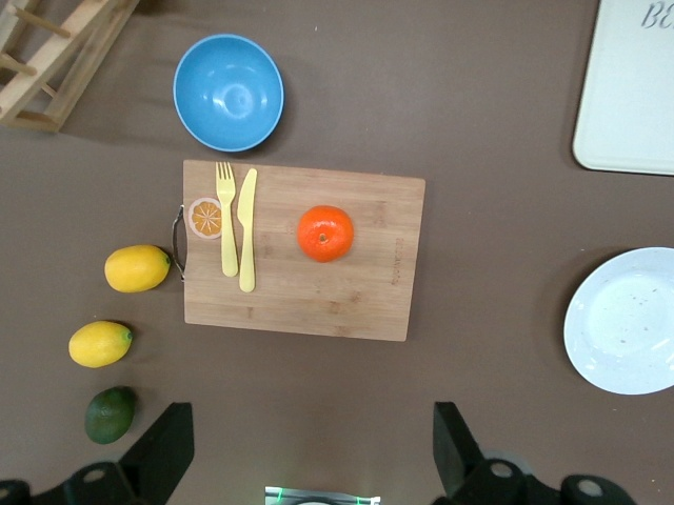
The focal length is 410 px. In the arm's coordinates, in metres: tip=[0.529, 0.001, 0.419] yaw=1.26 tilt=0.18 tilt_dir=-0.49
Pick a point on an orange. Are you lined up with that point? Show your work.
Orange: pixel (326, 226)
Where the gripper would land: (341, 230)
Gap right in the image ≈ -0.018 m
Gap up in the image ≈ 0.006 m
Image right, in the arm's axes = (cos(yaw), sin(yaw)) = (cos(1.26), sin(1.26)) = (0.306, 0.952)
Image up, in the arm's axes = (-sin(yaw), cos(yaw)) = (-0.952, 0.306)
Move = gap right × image right + gap up × image up = -0.018 × (0.306, 0.952) + 0.006 × (-0.952, 0.306) = (-0.011, -0.015) m
Goal = tip + move = (0.529, 0.001) + (-0.011, -0.015) = (0.518, -0.014) m
Distance to move = √((-0.011)² + (-0.015)²) = 0.019 m
Lined up (within 0.02 m)? 0.019 < 0.02, so yes
